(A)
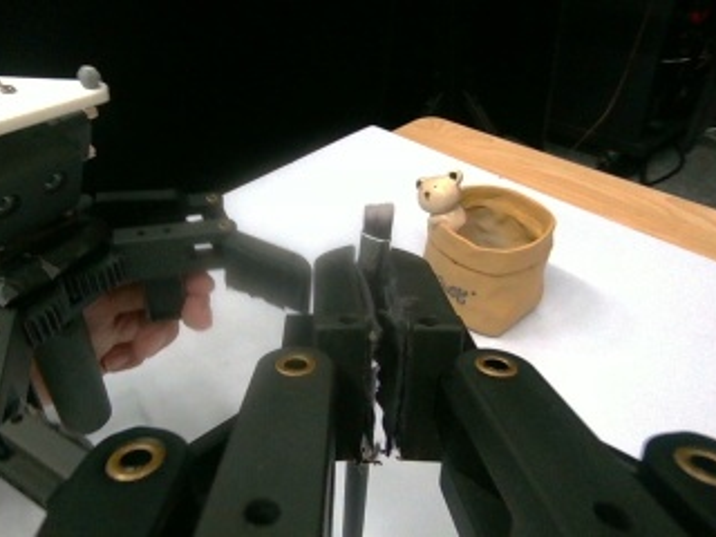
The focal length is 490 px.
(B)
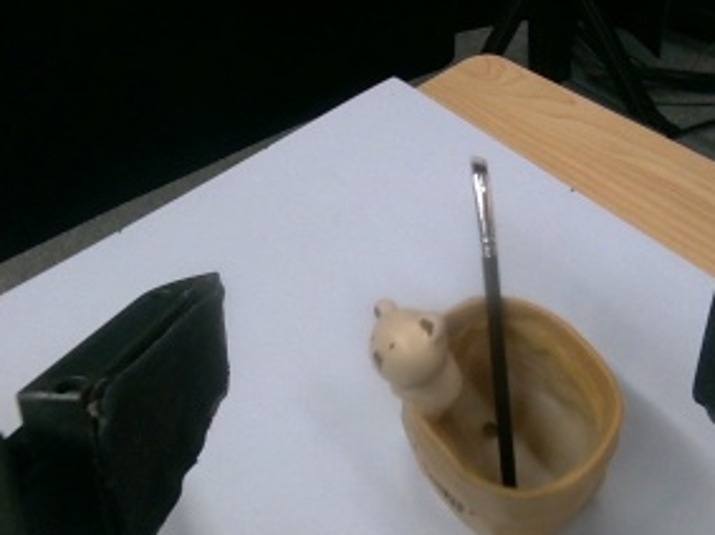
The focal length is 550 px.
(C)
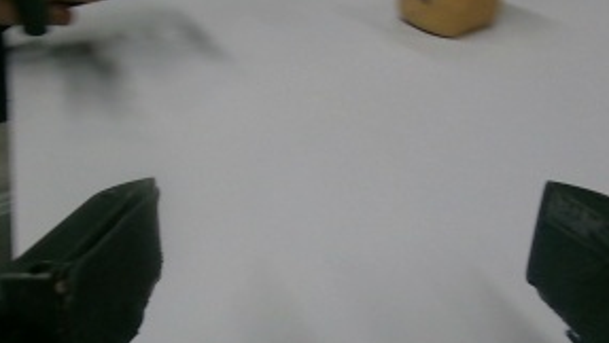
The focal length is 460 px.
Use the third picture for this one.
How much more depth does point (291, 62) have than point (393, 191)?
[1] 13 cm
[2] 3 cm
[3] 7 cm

[1]

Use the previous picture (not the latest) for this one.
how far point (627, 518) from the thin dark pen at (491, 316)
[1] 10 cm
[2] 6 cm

[1]

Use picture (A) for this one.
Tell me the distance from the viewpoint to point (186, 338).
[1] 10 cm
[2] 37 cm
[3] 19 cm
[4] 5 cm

[2]

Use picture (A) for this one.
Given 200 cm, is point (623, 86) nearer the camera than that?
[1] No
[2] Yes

[2]

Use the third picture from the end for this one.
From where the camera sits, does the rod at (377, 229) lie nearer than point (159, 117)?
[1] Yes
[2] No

[1]

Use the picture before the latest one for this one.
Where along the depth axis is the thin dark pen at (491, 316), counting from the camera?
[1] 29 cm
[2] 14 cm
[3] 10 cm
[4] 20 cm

[4]

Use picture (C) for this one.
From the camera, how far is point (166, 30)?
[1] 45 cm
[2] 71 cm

[1]

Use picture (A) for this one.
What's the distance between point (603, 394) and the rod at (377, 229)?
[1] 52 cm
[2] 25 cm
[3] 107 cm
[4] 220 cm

[2]

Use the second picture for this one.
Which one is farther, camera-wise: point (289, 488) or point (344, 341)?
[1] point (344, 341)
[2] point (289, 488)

[1]

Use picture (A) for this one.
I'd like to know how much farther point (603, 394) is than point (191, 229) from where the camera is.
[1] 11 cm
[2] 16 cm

[1]

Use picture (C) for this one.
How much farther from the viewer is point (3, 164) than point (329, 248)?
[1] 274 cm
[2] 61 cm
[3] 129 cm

[3]

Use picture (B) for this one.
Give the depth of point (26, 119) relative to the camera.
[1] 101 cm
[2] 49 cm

[1]

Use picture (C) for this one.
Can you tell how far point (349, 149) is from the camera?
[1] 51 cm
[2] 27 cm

[2]

